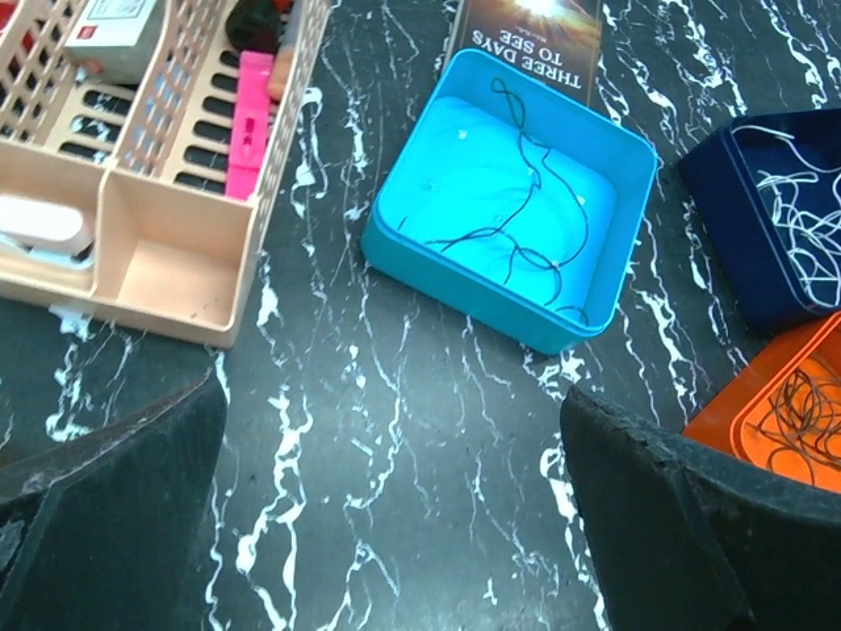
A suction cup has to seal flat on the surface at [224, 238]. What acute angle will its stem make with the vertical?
89 deg
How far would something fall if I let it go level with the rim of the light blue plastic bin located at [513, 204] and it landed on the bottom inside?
5.5 cm
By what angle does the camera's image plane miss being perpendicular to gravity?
25 deg
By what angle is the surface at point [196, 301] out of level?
1 deg
